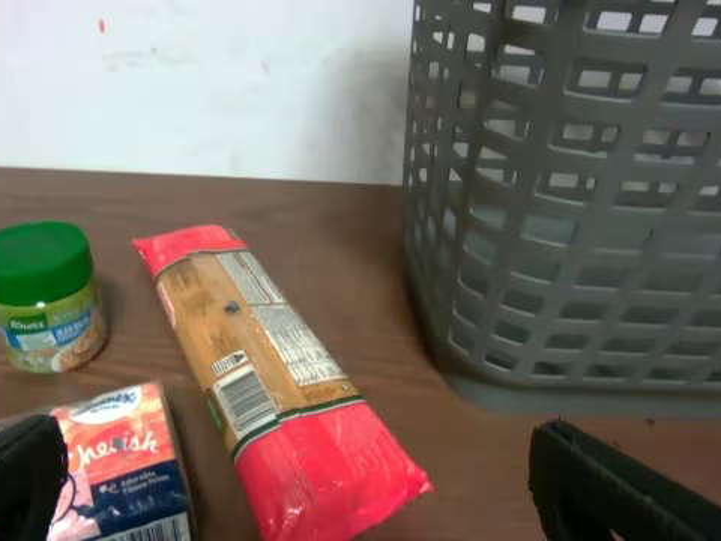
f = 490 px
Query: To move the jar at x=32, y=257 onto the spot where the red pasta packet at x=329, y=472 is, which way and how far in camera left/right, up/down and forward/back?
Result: 0.175 metres right, 0.107 metres down, 0.051 metres back
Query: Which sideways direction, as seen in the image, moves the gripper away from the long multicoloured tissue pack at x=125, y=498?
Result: Right
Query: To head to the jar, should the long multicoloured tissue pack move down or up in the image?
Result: Up
